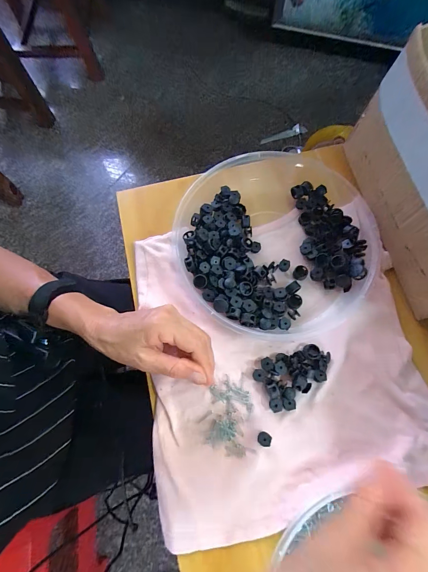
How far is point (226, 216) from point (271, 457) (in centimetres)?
27.8

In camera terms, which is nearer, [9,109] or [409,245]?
[409,245]

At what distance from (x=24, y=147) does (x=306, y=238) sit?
1.214m

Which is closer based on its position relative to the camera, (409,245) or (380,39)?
(409,245)

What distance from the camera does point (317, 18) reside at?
1.066 meters

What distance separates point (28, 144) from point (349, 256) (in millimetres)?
1262

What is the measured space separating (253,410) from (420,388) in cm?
18.4

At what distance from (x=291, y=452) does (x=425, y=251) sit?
0.250 metres

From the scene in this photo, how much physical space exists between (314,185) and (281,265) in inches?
4.79

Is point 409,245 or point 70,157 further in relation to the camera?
point 70,157

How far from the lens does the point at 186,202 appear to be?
347 mm

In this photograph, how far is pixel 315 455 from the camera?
0.896 feet

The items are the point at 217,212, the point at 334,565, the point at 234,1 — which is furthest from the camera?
the point at 234,1

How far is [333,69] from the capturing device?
1139 millimetres

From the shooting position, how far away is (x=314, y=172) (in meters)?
0.348

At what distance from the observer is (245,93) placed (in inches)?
46.24

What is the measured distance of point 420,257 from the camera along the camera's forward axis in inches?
11.34

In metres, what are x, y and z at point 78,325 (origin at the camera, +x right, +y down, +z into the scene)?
(-0.143, 0.041, 0.282)

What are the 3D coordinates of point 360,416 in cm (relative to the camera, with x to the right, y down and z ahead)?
(15.7, 14.0, 28.7)

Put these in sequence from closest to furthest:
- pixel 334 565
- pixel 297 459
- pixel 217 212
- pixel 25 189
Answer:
pixel 334 565 < pixel 297 459 < pixel 217 212 < pixel 25 189

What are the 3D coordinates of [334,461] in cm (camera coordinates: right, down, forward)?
(12.2, 17.8, 27.2)

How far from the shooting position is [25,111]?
993mm

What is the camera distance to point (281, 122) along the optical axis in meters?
1.165
